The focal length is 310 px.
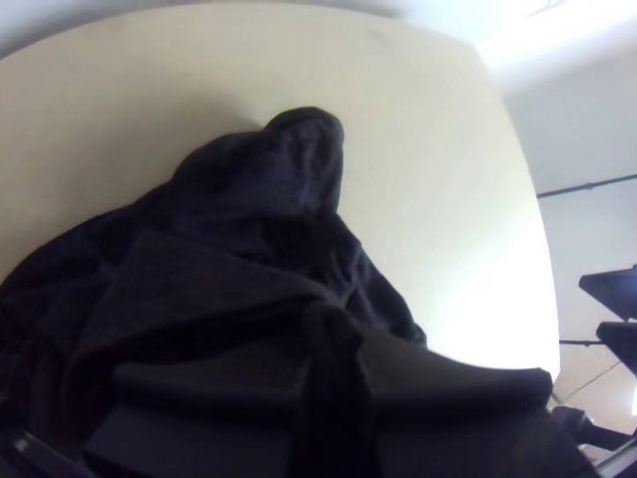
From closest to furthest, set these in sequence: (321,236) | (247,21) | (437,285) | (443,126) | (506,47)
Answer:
(321,236)
(247,21)
(437,285)
(443,126)
(506,47)

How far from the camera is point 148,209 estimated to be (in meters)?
0.163

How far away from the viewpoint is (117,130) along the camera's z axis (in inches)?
6.94

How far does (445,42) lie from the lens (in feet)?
1.306

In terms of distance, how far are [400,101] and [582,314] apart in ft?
6.077

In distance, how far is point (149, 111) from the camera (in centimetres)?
18.9

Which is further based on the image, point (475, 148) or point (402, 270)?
point (475, 148)

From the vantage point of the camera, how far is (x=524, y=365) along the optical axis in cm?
40.3

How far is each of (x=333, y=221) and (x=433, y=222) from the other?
161 mm

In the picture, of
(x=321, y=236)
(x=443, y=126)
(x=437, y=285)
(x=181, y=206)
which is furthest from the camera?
(x=443, y=126)

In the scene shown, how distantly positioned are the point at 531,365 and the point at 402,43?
0.567 meters

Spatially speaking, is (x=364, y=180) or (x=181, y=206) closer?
(x=181, y=206)

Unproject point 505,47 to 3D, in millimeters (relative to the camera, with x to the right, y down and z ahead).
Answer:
(609, -642, 721)

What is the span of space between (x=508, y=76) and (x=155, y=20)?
139.8cm

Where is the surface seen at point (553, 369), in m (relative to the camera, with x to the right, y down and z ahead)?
(0.517, 0.288, 0.480)

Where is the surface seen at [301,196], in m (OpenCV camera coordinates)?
(-0.011, -0.026, 0.188)

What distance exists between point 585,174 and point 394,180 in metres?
1.625

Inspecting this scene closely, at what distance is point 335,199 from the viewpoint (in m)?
0.210

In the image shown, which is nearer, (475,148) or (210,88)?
(210,88)

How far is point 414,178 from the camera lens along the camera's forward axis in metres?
0.307

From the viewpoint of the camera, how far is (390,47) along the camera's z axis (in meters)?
0.325

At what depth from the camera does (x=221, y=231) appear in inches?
6.65

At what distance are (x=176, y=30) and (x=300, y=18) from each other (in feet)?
0.438
